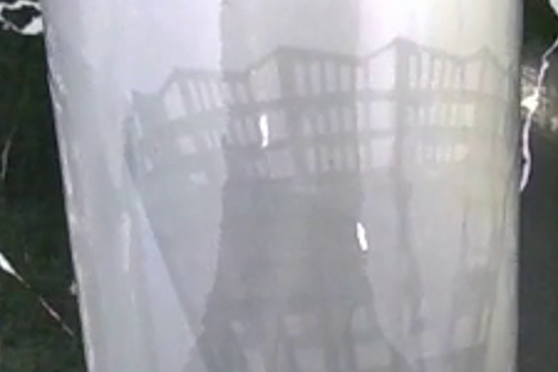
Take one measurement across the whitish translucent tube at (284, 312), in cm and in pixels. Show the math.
Real size ≈ 5.7 cm
Endpoints: (83, 312), (514, 312)
Size in the image = 514 - 83 = 431 px
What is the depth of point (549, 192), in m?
0.19
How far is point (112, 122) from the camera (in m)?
0.12
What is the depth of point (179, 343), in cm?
11.9
